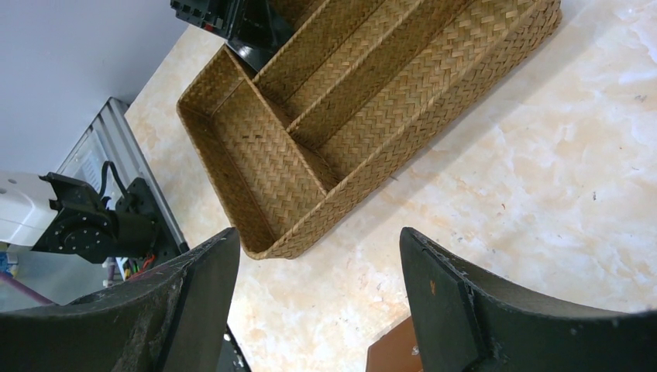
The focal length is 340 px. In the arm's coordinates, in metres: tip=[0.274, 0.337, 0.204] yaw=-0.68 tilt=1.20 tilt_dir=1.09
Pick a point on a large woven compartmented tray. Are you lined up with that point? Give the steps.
Large woven compartmented tray: pixel (307, 129)
Going straight down, the gripper lands at: (415, 260)
Gap right in the picture ≈ -0.093 m
Gap up in the picture ≈ 0.133 m
Picture right, in the arm's axes = (cos(yaw), sin(yaw)) = (cos(-0.68), sin(-0.68)) = (0.778, -0.629)
Picture up, in the arm's axes = (-sin(yaw), cos(yaw)) = (0.629, 0.778)
Move = gap right · picture right + gap up · picture up = -0.093 · (0.778, -0.629) + 0.133 · (0.629, 0.778) = (0.011, 0.162) m
Goal = tip + move = (0.274, 0.337) + (0.011, 0.162) = (0.285, 0.499) m
Distance to move = √(0.011² + 0.162²) = 0.162 m
Lined up (within 0.02 m)? 0.162 ≥ 0.02, so no
